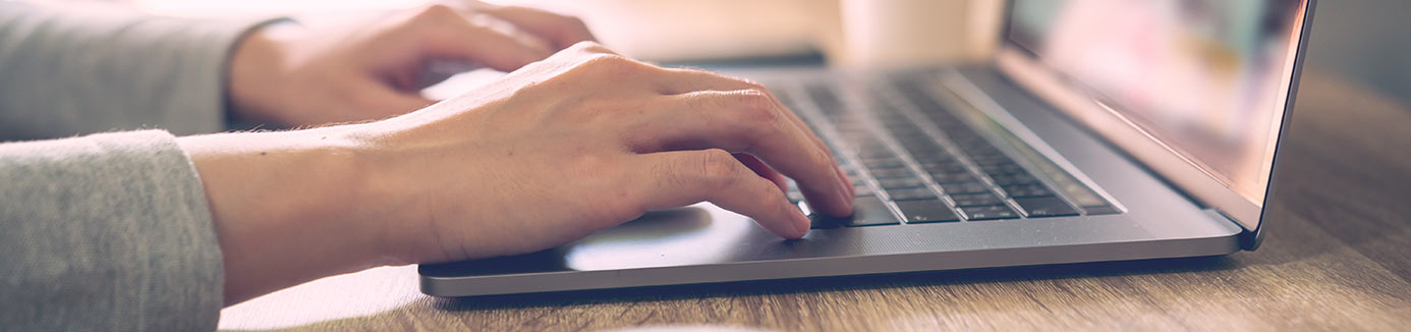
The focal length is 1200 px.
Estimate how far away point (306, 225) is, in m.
0.271
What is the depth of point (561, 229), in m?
0.281
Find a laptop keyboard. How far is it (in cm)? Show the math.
Pixel: (923, 164)
Edge pixels: (776, 94), (1112, 212)
Size in pixels = √((1112 − 776)² + (212 − 94)²) = 356 px
Physical size ≈ 11.0 cm
Depth = focal length × physical size ÷ size in pixels = 1200 × 11.0 ÷ 356 = 37.1 cm
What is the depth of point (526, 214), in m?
0.279
